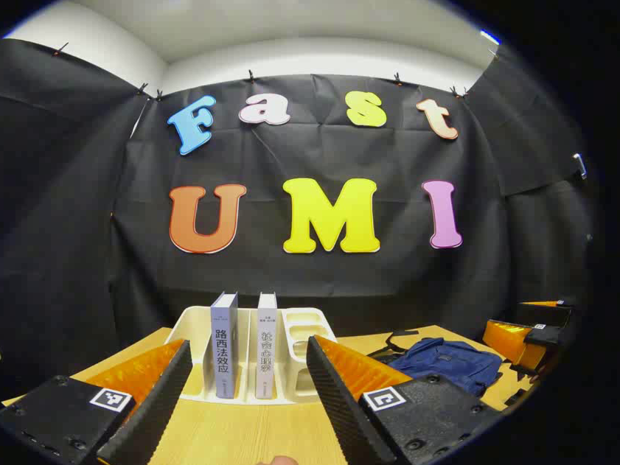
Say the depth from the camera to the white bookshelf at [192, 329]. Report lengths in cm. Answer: 46.2 cm.
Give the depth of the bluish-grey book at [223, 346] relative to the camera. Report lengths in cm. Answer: 32.6 cm.
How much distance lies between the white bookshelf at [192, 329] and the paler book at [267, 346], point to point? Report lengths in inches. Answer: 9.4 in.
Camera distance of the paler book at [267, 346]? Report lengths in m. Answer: 0.352 m.
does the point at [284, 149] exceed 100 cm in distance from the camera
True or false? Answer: False.
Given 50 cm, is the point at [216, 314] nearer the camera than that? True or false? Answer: True.
